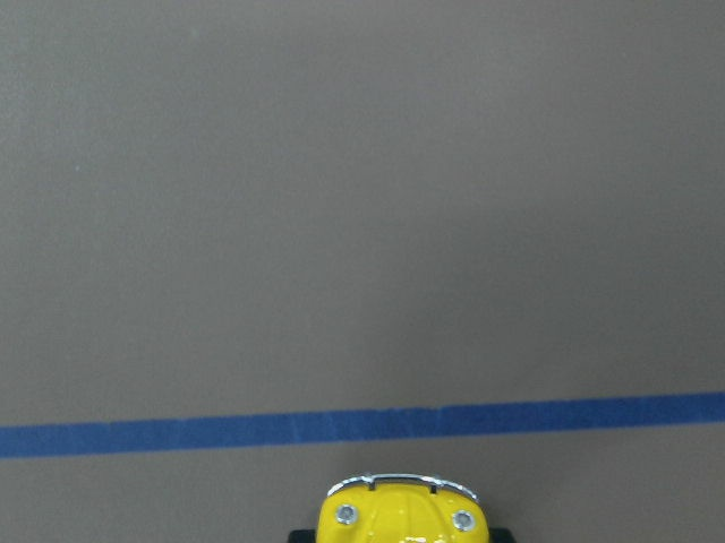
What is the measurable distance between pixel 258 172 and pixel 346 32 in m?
0.063

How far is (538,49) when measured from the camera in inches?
7.86

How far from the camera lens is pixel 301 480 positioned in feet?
0.568

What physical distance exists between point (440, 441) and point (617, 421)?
2.44 inches

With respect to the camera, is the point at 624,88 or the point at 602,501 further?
the point at 624,88

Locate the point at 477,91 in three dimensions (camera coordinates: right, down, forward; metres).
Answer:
(0.043, -0.068, 0.196)

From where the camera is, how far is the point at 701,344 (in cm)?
18.5

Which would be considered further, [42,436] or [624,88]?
[624,88]

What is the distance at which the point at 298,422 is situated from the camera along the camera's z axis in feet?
0.576

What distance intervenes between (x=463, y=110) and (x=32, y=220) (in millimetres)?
158

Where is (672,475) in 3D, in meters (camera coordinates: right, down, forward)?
(0.106, 0.069, 0.179)

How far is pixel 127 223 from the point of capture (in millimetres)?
183

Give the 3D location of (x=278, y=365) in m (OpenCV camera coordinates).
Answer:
(-0.029, 0.031, 0.178)

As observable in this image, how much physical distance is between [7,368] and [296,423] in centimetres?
9.8

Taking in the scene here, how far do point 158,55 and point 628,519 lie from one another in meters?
0.232

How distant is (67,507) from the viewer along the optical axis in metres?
0.169

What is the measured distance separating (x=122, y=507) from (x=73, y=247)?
0.290 ft

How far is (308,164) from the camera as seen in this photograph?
189 mm

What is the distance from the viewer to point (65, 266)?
18.0 centimetres

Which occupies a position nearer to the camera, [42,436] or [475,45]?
[42,436]

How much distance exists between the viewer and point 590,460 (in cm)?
17.8
